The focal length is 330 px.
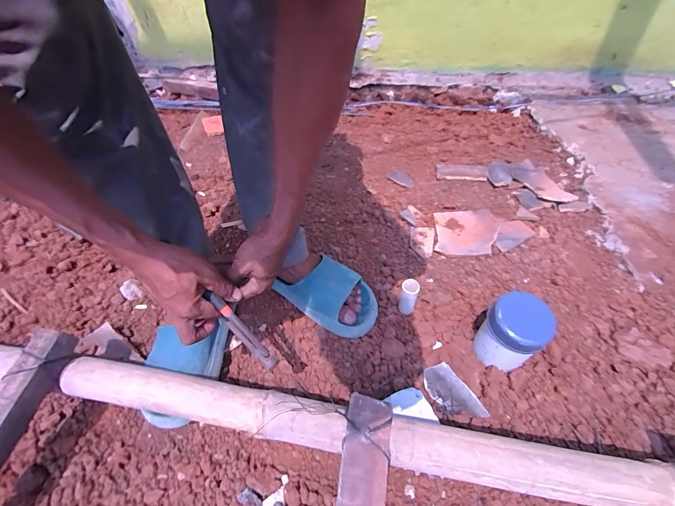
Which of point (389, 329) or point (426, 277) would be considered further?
point (426, 277)

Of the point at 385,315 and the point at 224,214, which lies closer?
the point at 385,315

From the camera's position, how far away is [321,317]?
609 mm

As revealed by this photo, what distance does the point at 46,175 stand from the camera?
324 millimetres

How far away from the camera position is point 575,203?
83.0cm

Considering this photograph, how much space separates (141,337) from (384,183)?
2.313 feet

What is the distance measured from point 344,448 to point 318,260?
0.35 m

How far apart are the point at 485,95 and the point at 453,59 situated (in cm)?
18.0

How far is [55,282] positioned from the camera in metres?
0.72

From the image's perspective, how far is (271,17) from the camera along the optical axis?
351 millimetres

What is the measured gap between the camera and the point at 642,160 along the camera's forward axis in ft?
2.95

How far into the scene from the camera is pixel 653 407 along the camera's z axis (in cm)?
52.1

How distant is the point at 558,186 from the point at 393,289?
1.949ft

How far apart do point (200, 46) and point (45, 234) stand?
969 mm

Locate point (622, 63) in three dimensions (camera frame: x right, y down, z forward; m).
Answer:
(0.987, -0.652, 1.138)

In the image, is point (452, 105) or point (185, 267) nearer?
point (185, 267)

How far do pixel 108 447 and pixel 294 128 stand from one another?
0.55m

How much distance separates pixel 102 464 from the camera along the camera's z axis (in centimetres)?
48.9

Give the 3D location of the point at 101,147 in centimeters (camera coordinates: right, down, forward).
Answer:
(-29.5, -13.1, 42.4)

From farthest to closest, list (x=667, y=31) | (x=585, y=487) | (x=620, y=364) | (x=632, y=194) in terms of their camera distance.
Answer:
(x=667, y=31) → (x=632, y=194) → (x=620, y=364) → (x=585, y=487)

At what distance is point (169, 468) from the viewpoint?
0.48 metres

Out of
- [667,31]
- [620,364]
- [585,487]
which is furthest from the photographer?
[667,31]

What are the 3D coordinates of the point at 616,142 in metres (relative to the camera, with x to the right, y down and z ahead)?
(0.806, -0.317, 0.943)
